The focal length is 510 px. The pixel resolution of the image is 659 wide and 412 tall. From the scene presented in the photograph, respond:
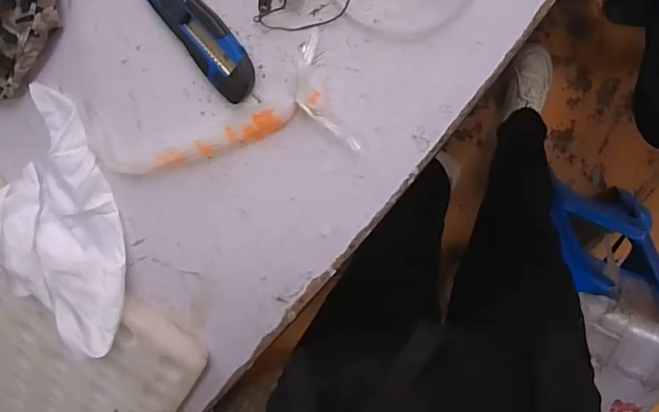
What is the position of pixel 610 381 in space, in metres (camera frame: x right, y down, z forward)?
(0.397, 0.275, 0.625)

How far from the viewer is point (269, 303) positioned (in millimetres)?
475

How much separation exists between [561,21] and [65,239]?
103.1cm

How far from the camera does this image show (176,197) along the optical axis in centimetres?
45.1

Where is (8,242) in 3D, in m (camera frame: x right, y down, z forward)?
(-0.352, 0.055, 0.475)

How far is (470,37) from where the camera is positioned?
33.8 cm

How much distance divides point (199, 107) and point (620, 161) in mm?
1049

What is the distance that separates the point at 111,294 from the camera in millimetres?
485

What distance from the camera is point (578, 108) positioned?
3.426 feet

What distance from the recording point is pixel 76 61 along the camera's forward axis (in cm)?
42.3

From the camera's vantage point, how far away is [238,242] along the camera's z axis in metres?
0.46

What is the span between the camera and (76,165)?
0.44 meters

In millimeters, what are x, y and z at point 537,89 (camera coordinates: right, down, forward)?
(445, -239, 997)

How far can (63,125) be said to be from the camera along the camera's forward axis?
17.59 inches

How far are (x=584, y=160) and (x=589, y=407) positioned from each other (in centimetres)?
86.1
